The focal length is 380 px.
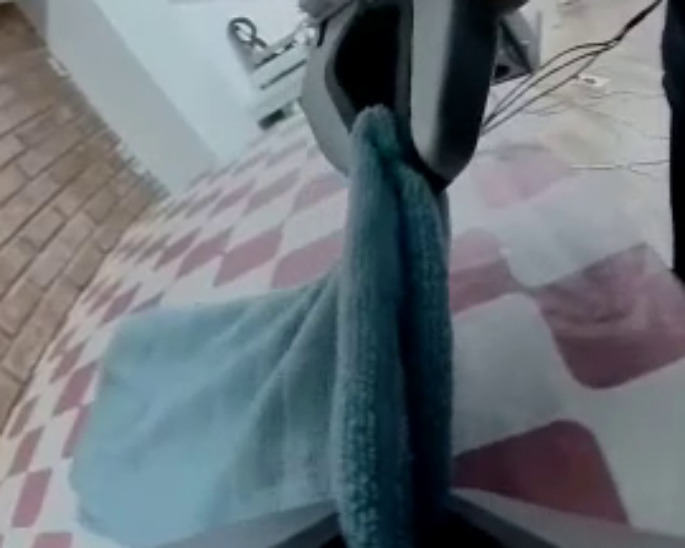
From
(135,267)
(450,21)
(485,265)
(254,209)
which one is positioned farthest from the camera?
(135,267)

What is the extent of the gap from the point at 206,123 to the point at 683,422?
124.1 centimetres

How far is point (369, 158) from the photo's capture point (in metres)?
0.11

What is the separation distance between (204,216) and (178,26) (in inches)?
38.11

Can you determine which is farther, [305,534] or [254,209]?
[254,209]

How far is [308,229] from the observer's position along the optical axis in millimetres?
358

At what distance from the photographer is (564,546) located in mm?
57

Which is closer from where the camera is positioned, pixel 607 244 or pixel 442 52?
pixel 442 52

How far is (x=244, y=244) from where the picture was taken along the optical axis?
41.7 centimetres

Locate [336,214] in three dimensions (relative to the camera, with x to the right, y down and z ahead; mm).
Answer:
(-6, -55, 351)

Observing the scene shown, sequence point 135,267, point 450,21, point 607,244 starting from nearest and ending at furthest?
1. point 450,21
2. point 607,244
3. point 135,267

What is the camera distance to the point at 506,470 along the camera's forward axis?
0.13 metres

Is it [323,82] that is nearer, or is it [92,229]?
[323,82]

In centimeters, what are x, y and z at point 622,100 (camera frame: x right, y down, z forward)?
(127.9, -84.4, 142.3)

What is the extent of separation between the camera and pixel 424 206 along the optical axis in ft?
0.34

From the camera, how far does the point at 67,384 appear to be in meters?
0.44

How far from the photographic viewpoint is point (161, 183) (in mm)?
1119

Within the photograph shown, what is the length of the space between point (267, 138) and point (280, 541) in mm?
769

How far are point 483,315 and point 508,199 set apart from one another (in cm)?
9.8

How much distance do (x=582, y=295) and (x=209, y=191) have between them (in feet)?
2.18

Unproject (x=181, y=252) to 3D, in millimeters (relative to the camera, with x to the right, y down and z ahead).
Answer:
(-227, -31, 527)

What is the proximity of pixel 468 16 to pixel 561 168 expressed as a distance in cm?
16.1

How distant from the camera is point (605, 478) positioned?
0.11m
